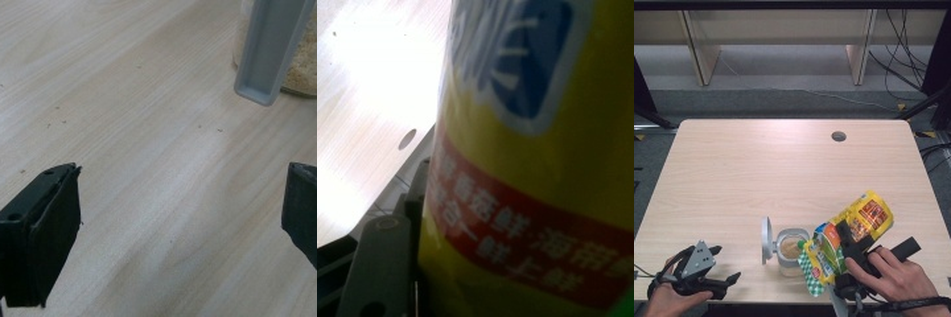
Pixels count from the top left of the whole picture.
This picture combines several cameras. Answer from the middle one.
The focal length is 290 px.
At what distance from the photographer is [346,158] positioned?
37.0cm

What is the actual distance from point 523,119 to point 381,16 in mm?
245

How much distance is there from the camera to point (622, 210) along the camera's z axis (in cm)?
5.2

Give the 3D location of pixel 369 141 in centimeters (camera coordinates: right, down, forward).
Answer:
(-15.0, -2.3, 39.7)

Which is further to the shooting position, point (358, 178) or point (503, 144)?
point (358, 178)

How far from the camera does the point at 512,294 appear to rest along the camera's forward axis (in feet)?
0.203

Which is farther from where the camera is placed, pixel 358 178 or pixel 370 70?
pixel 358 178

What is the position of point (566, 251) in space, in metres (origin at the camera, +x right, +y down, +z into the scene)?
(0.017, 0.018, 0.056)

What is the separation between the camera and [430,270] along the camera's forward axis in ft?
0.228

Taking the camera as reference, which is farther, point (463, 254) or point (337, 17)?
point (337, 17)

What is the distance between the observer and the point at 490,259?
6.0 centimetres

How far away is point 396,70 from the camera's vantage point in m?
0.334

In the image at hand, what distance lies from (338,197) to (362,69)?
235 millimetres

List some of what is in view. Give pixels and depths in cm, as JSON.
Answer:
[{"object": "bag", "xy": [592, 164], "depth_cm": 5.0}]

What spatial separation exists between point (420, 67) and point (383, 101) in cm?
7.2

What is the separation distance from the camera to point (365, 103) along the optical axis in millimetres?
323

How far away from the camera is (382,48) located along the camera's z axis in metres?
0.280

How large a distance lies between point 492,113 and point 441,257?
0.117ft
